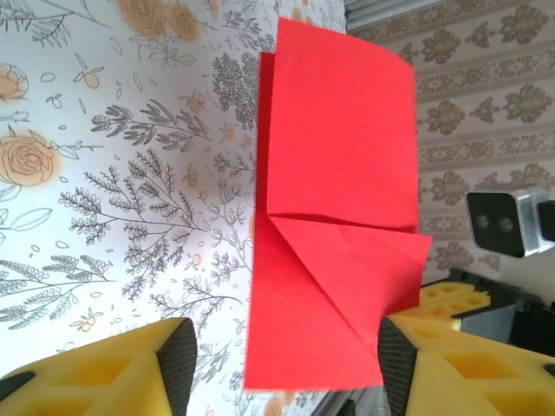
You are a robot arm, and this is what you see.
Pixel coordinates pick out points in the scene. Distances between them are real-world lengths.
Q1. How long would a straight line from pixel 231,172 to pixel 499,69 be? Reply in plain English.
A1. Straight line: 57.9 cm.

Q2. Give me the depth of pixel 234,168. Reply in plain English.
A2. Around 32.9 cm.

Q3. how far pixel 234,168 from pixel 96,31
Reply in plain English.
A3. Straight line: 15.5 cm.

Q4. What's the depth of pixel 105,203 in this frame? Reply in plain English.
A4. About 21.2 cm from the camera.

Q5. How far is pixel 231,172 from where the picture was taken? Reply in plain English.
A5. The depth is 32.6 cm.

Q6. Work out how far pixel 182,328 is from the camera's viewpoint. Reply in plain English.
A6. Approximately 8.3 cm.

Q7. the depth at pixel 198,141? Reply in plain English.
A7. I'd estimate 28.7 cm.

